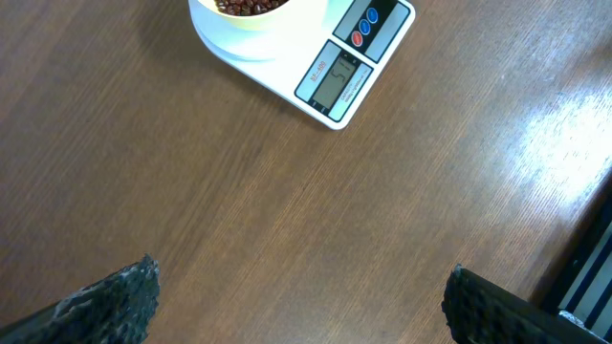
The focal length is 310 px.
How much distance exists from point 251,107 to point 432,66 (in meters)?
0.20

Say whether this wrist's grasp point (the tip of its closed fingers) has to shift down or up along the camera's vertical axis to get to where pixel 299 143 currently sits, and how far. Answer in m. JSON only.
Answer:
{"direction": "up", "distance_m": 0.064}

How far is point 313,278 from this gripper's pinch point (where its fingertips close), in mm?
238

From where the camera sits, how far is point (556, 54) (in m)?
0.32

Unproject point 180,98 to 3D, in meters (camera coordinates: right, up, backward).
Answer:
(-0.140, 0.082, -0.344)

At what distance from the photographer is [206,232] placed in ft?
1.09

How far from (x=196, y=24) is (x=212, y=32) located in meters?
0.02

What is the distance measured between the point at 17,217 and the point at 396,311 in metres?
0.43

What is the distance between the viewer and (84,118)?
350mm

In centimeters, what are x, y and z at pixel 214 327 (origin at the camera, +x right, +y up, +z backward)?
(-9.6, -16.2, -32.3)

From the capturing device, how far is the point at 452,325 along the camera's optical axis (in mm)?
97

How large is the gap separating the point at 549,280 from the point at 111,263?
0.46 meters

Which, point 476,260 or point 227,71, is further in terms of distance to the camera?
point 227,71

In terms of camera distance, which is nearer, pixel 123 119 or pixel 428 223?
pixel 428 223

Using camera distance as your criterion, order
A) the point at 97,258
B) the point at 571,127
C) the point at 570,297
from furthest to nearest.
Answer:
the point at 97,258
the point at 571,127
the point at 570,297

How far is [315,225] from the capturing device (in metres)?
0.32

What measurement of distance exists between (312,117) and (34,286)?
35.8 centimetres

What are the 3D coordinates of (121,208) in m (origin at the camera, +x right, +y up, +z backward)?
(-0.203, -0.040, -0.339)

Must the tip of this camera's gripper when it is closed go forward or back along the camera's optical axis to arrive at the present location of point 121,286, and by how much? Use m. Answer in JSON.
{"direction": "back", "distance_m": 0.018}

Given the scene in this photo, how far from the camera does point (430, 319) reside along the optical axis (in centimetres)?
31.0

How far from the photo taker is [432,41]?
330 mm

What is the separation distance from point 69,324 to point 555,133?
40.1cm

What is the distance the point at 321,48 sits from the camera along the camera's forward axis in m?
0.31

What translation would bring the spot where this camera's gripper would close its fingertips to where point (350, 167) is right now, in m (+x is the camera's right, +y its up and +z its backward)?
(0.047, 0.039, -0.231)

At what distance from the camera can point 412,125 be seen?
32.5 cm

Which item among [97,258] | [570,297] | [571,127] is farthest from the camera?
[97,258]

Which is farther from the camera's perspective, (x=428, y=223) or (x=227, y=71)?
(x=227, y=71)
